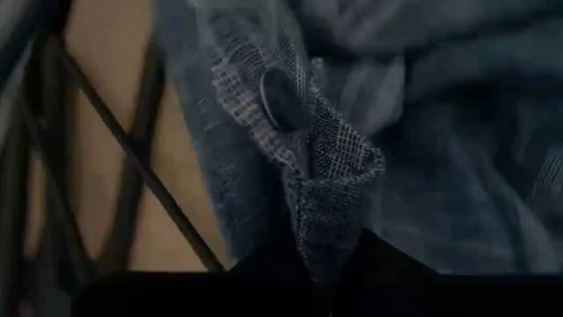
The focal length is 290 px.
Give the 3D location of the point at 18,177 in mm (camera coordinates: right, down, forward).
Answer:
(-255, 15, 271)

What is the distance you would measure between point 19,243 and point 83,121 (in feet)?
0.404

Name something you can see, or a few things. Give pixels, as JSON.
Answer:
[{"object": "button", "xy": [280, 96]}]

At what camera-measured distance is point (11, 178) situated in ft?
0.883

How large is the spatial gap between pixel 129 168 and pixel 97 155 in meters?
0.043

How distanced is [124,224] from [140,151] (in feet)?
0.208

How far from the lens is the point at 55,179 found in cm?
27.0

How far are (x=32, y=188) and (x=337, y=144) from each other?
325mm

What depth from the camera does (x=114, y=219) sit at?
240mm

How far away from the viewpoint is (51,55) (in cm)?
31.7

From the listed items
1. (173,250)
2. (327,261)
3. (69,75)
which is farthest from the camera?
(69,75)

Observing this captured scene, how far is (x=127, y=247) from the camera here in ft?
0.757

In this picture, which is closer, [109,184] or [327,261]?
[327,261]

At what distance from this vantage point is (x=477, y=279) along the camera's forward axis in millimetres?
34

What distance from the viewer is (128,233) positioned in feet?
0.767

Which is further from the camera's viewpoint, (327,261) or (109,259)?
(109,259)

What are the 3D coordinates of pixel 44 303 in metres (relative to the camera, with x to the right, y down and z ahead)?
(-0.197, 0.117, 0.232)

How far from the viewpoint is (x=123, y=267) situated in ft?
0.740
